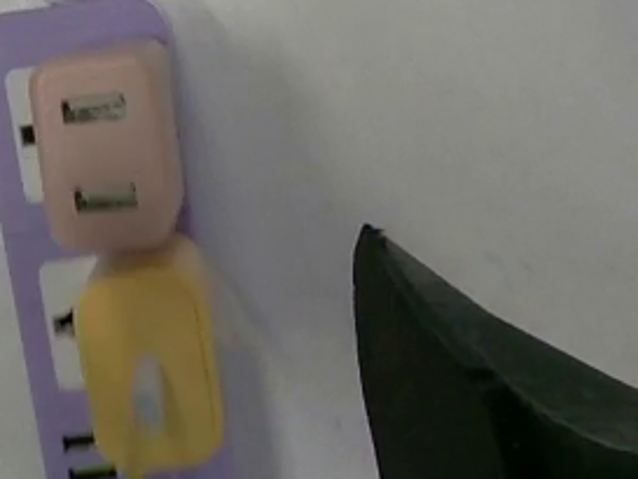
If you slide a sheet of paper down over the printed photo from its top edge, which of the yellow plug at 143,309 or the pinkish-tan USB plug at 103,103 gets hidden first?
the pinkish-tan USB plug
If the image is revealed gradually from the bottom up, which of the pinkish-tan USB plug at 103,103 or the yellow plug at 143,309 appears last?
the pinkish-tan USB plug
